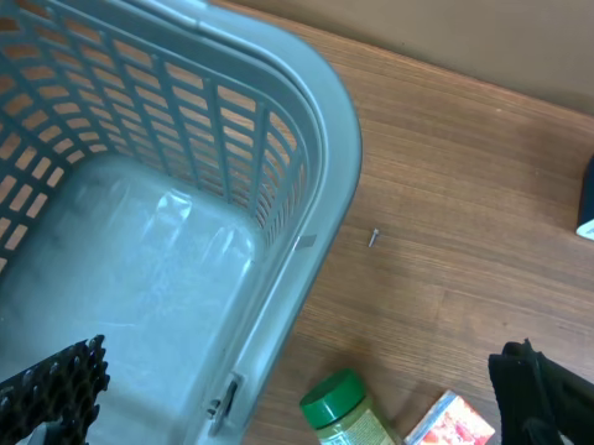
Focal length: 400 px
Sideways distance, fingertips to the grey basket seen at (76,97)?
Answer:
18.6 centimeters to the left
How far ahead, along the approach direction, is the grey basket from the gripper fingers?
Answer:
27.7 centimeters
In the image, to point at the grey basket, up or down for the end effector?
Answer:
Up
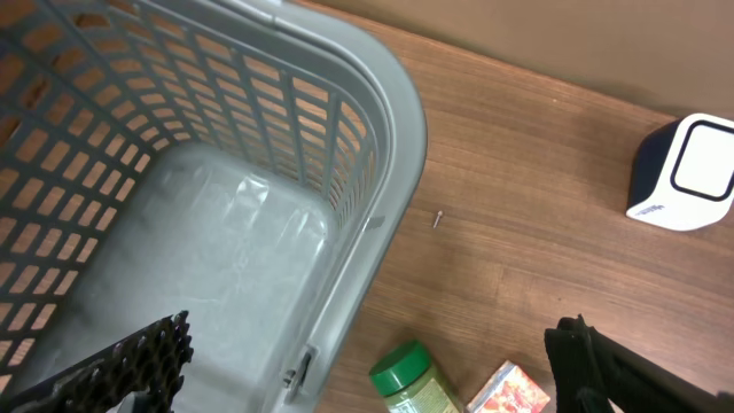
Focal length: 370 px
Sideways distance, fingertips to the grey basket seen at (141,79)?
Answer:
20.2 centimeters to the left
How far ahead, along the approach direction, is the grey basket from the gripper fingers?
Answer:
27.5 centimeters
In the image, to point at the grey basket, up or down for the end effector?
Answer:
Up
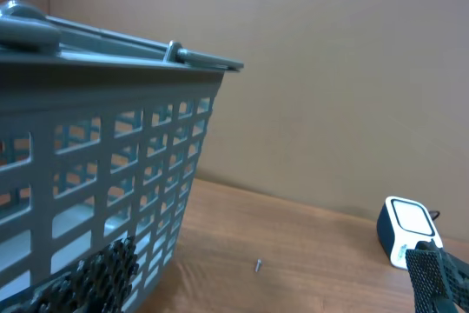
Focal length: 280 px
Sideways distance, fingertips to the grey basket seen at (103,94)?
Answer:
7.0 centimeters to the left
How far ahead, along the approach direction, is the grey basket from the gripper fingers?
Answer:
4.7 centimeters
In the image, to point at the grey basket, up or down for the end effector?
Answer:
Up
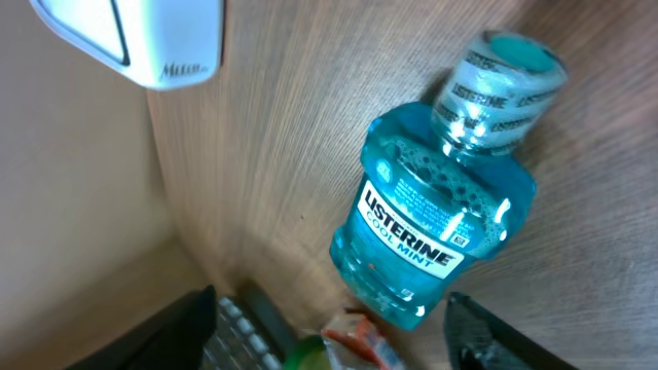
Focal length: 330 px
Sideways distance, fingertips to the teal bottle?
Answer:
4.6 centimeters to the right
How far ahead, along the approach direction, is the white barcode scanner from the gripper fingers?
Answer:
16.5 centimeters
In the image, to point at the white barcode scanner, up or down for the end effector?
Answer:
Up
